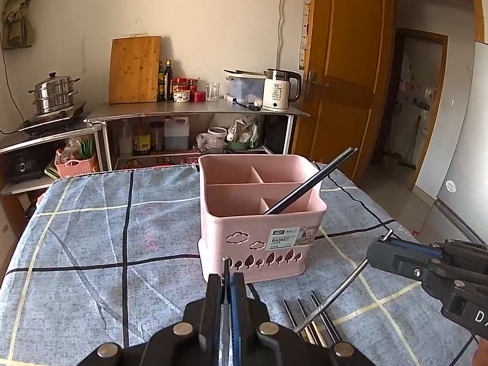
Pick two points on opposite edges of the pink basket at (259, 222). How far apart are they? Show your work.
Real span ~ 16.8 cm
Edge pixels: (262, 155), (262, 280)
Span in pixels = 280 - 155 = 125 px
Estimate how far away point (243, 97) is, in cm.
133.8
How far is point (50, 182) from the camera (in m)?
1.04
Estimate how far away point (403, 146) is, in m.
2.90
